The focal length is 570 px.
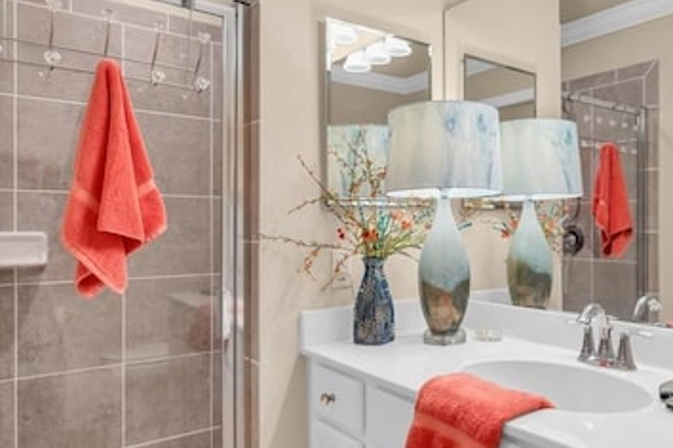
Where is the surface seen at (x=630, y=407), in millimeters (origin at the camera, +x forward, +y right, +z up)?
(1236, 687, -432)

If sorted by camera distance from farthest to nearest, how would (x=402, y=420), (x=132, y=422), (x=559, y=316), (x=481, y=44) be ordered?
(x=132, y=422), (x=481, y=44), (x=559, y=316), (x=402, y=420)

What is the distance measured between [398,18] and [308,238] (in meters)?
0.85

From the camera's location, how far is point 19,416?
226cm

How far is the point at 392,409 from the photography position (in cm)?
137

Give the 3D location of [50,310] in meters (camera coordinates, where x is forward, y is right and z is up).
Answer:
(2.30, -1.02, -0.32)

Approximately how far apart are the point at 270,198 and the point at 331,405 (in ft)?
2.05

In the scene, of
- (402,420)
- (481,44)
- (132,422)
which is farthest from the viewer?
(132,422)

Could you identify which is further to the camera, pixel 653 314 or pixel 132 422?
pixel 132 422

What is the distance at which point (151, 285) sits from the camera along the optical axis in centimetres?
243

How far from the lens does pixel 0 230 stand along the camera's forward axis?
2.21 m

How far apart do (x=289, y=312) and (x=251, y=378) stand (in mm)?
223

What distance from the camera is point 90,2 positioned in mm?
2283

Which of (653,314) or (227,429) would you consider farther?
(227,429)

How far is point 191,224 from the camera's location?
2.45 metres

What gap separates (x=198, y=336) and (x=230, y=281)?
81 centimetres

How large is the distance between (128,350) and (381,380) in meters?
1.37

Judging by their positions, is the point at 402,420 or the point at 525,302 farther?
the point at 525,302

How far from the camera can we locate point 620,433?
0.94 m

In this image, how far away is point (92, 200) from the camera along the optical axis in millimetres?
1699

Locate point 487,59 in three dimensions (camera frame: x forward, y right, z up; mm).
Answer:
(1966, 539, 582)

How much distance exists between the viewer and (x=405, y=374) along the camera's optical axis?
4.63 feet

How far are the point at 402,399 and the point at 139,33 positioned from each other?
1.74 metres
